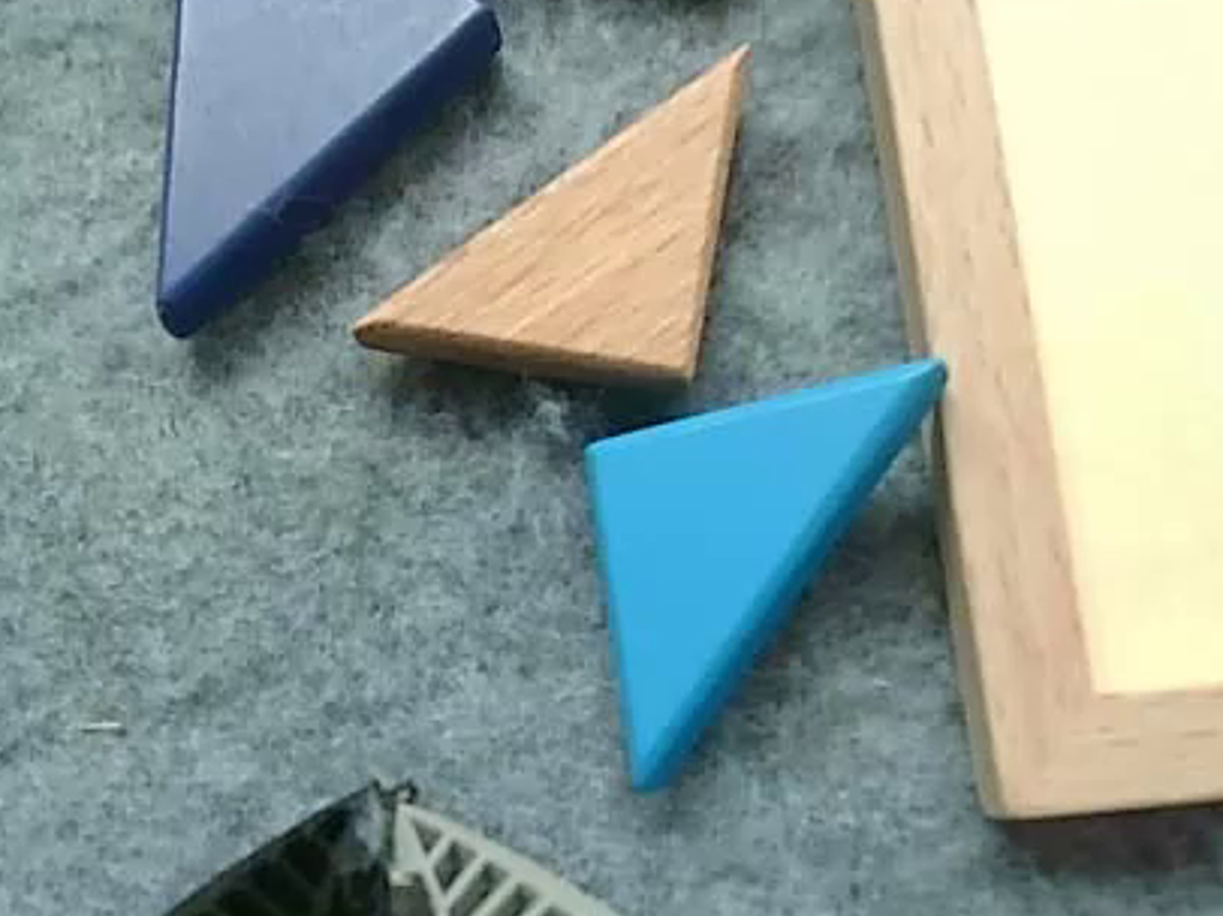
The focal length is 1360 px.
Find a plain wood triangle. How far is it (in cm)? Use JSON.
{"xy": [597, 251], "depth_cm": 13.2}
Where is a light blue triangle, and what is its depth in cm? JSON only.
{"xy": [721, 540], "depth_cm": 12.7}
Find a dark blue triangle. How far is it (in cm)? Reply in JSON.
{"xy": [293, 73], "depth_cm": 13.9}
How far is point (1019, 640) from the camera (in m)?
0.122
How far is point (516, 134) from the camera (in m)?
0.144
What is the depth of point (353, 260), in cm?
14.5
